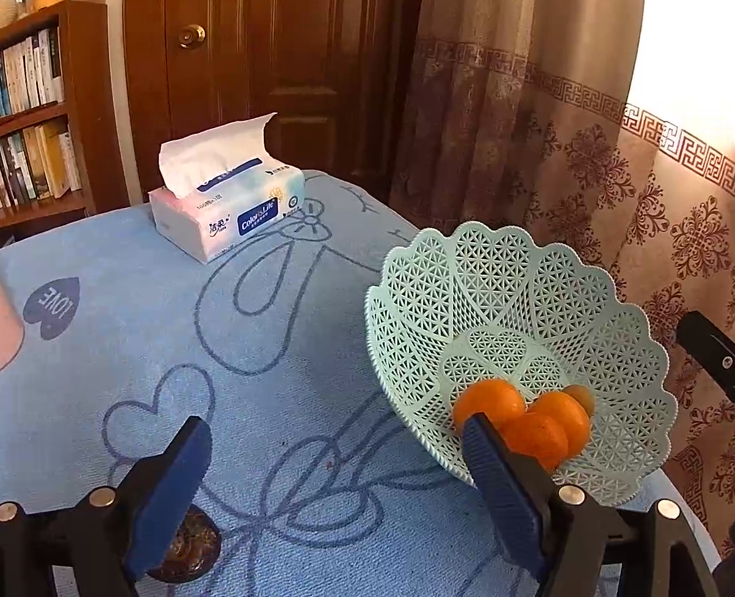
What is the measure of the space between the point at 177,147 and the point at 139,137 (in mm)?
869

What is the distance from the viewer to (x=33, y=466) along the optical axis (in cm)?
13.9

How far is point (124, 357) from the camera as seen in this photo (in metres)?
0.213

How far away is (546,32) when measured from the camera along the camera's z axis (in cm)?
55.3

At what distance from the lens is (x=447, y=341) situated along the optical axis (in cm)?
26.2

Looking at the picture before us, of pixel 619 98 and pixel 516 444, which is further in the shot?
pixel 619 98

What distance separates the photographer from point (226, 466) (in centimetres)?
17.4

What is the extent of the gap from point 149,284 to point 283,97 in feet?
2.873

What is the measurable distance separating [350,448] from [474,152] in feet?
2.292

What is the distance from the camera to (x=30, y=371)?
0.610ft

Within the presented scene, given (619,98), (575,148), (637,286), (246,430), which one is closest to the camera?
(246,430)

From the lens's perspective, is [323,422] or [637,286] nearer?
[323,422]

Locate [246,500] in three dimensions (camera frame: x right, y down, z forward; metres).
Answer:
(-0.060, 0.101, 0.162)

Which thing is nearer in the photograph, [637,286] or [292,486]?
[292,486]

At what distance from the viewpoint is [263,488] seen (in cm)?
16.9

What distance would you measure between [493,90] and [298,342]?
2.173 feet

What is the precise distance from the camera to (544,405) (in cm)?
19.2

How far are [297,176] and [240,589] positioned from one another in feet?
1.099

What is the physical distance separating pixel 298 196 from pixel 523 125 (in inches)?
24.08

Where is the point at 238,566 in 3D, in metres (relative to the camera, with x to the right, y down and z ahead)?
(-0.058, 0.126, 0.136)

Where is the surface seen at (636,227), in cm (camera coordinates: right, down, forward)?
(41.0, -11.2, 45.6)

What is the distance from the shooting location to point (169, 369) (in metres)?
0.213

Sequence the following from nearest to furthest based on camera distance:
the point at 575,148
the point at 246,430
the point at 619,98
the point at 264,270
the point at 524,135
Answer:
the point at 246,430 → the point at 264,270 → the point at 619,98 → the point at 575,148 → the point at 524,135
